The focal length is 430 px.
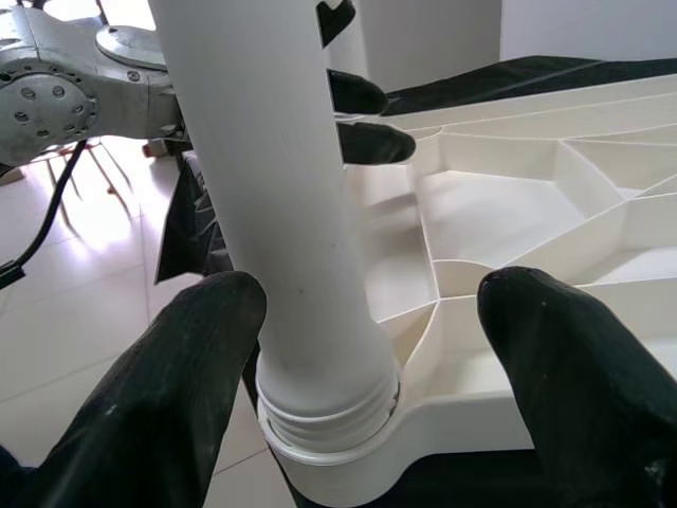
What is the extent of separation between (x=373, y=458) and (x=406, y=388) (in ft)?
0.08

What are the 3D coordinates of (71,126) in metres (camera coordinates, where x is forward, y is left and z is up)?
(0.232, 0.145, 0.066)

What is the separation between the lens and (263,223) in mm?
114

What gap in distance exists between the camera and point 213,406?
0.07m

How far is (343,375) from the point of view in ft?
0.46

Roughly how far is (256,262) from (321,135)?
3.9cm

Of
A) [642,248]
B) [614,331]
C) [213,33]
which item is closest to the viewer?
[614,331]

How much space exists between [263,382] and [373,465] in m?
0.05

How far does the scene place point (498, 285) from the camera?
0.09 m

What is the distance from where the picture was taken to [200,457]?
2.56 inches

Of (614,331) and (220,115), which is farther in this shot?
(220,115)

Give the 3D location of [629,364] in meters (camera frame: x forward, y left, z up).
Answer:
(0.061, -0.041, -0.016)

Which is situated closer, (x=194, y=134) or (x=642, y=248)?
(x=194, y=134)

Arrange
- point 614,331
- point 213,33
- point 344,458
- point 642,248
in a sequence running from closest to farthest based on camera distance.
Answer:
point 614,331
point 213,33
point 344,458
point 642,248

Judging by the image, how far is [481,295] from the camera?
0.10 meters

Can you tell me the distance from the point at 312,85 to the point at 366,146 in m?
0.15

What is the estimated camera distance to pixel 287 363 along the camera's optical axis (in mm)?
139

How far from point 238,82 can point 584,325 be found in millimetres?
86

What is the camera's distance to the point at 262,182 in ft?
0.36

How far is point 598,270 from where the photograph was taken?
202 millimetres

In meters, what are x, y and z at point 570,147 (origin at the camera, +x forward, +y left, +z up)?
(0.287, -0.156, 0.068)

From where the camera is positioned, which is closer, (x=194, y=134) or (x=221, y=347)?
(x=221, y=347)

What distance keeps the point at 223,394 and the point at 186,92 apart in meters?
0.07
